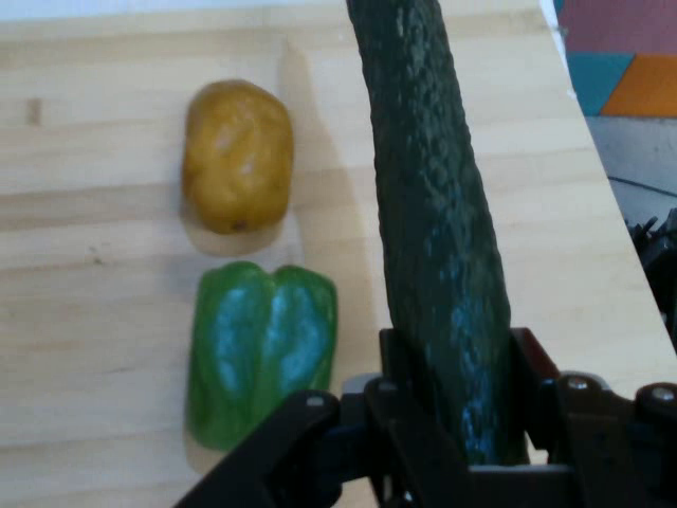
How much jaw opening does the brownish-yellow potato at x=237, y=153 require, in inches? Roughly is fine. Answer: about 2 inches
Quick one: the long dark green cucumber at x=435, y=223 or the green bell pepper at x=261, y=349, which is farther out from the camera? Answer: the green bell pepper
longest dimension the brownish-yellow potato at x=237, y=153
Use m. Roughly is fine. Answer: about 0.08 meters
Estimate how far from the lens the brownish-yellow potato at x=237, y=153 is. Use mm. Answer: about 324 millimeters
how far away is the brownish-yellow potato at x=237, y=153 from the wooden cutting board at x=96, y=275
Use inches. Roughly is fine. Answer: about 4 inches
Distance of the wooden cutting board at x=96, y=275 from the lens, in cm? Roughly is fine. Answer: about 35 centimeters
